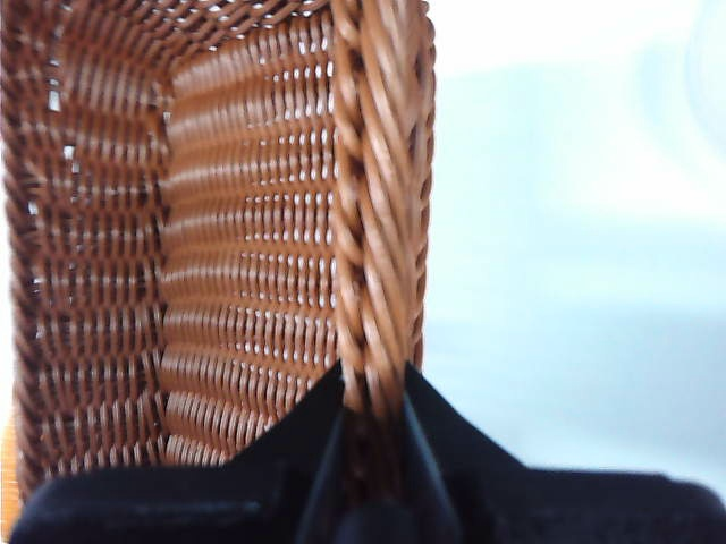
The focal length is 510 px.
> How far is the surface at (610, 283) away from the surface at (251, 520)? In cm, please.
25.9 cm
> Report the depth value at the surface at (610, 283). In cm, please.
27.8 cm
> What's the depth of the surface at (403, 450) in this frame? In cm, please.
11.5 cm
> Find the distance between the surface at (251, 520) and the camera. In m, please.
0.065 m
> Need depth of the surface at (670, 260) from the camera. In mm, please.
269 mm
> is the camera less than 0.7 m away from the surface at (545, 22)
yep
